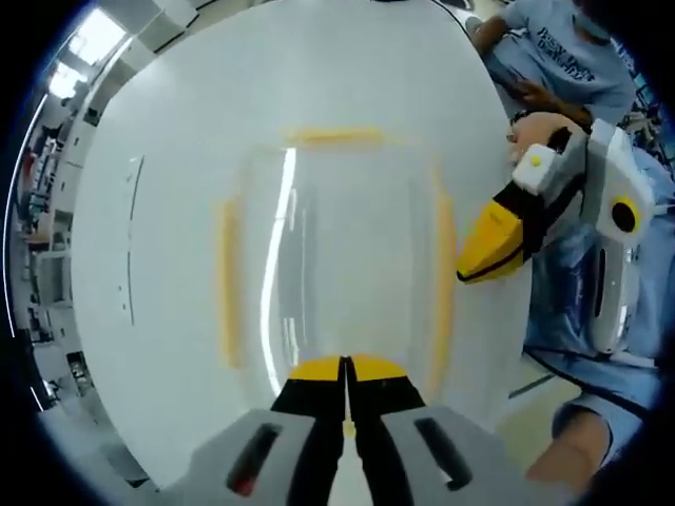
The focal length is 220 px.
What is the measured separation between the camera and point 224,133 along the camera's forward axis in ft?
0.565

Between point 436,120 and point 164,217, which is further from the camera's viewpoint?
point 164,217

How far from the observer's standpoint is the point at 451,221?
14.5 centimetres

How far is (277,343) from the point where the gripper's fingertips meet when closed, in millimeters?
61

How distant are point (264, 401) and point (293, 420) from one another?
0.140 m

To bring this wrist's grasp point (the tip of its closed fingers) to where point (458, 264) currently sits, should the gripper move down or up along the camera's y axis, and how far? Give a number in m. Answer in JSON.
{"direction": "up", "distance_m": 0.043}

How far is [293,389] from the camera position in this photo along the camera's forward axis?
7.4 centimetres

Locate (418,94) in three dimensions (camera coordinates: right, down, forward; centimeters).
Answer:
(6.5, -13.7, 15.0)

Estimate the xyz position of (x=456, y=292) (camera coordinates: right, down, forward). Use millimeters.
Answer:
(80, 29, 142)

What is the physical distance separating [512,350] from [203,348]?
10.88 inches

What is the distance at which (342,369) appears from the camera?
0.095 metres

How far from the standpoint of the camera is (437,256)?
14.5 cm

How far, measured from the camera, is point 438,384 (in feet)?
0.461

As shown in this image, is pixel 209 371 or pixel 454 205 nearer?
pixel 454 205

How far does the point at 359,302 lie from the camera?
0.495 feet

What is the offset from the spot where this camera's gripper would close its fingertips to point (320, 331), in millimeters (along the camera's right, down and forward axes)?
(-14, 7, 29)

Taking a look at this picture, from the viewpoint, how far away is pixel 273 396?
0.513 feet

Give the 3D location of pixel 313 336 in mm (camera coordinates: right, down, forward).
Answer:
(-22, 62, 154)

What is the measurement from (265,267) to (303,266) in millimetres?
30

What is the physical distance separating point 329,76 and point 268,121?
7.3 cm

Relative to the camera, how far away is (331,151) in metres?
0.157

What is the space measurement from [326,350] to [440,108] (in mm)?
217

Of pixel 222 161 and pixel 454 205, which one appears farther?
pixel 222 161

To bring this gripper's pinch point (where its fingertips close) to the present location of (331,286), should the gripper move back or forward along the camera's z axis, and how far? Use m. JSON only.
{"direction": "forward", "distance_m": 0.029}

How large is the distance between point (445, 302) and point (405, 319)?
0.103 ft
